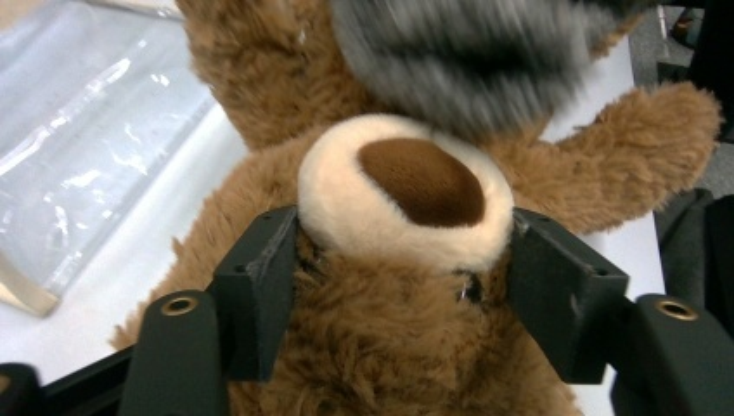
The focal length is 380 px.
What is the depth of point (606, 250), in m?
0.206
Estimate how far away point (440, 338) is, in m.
0.088
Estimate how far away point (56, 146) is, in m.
0.249
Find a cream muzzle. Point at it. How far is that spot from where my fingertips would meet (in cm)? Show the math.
Where the fingertips would meet: at (399, 233), depth: about 11.4 cm
Cream muzzle: at (404, 191), depth: about 9.4 cm
Forward = object depth - fingertip depth = 9.4 - 11.4 = -2.0 cm
Right of the fingertips: about 0.0 cm
Down from the fingertips: about -1.2 cm
Straight-line distance = sqrt(forward^2 + right^2 + down^2) = sqrt((-2.0)^2 + 0.0^2 + (-1.2)^2) = 2.3 cm
